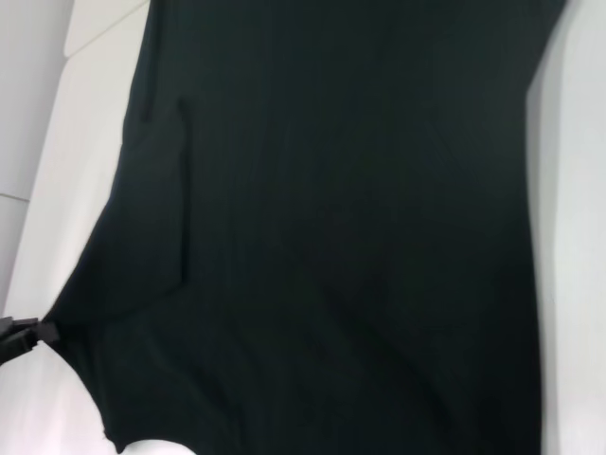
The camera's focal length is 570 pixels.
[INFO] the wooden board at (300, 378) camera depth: Not in view.
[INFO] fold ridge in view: Yep.
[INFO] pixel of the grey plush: Grey plush not found.
